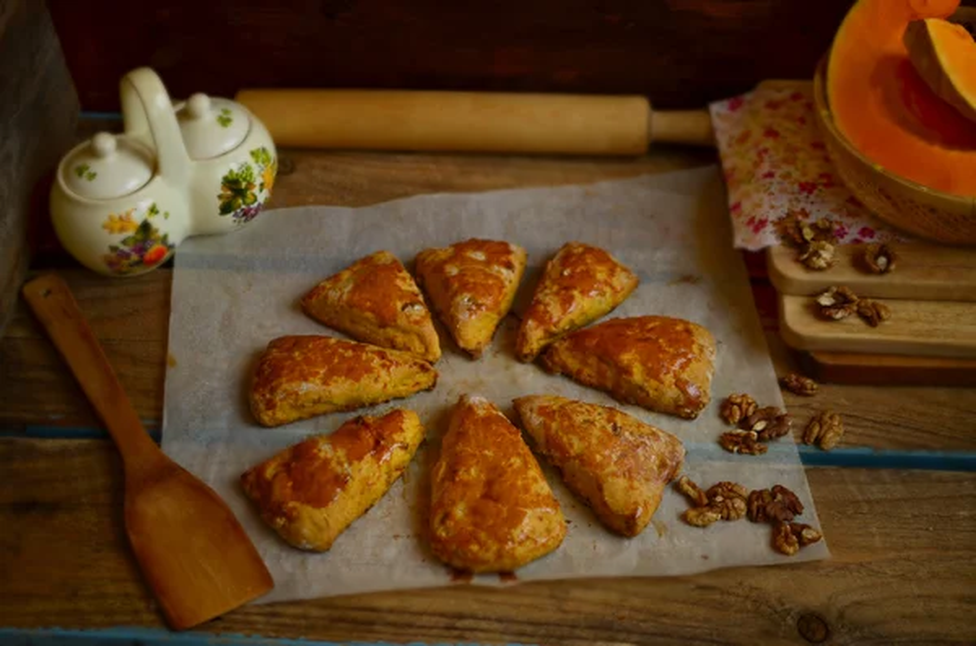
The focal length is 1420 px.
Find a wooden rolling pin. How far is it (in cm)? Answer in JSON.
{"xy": [470, 122], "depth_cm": 111.6}
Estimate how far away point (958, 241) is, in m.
0.994
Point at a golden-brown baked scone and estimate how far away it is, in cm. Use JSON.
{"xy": [331, 378], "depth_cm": 94.9}
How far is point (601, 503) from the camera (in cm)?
90.0
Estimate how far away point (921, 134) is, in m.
0.970
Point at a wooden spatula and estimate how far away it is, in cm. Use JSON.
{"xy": [156, 485], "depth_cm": 90.4}
